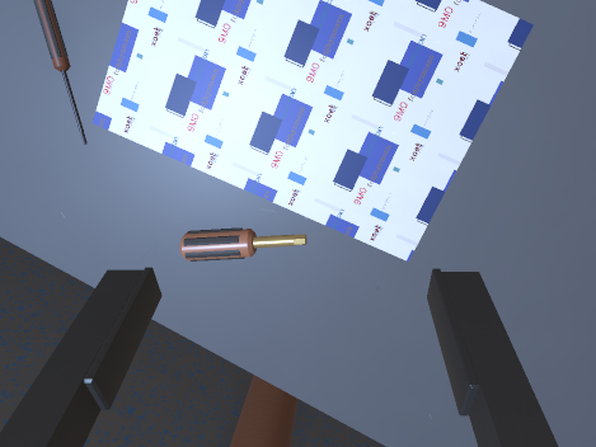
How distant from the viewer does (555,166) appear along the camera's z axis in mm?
295

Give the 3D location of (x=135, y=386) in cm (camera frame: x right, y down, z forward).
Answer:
(-24.1, 23.8, 61.4)

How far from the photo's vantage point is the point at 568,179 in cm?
29.6

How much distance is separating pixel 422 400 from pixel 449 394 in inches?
1.00

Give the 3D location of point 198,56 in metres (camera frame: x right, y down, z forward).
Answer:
(-0.080, -0.136, 0.301)

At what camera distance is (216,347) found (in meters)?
0.384

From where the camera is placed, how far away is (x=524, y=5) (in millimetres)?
261

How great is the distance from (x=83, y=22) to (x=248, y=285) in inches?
10.25

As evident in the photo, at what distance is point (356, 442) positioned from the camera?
2.424 ft

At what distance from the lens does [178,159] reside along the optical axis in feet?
1.083

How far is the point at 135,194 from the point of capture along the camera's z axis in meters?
0.345

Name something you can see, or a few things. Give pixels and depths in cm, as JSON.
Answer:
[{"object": "screwdriver", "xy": [230, 244], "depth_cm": 32.3}]

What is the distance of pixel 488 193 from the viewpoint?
308 mm
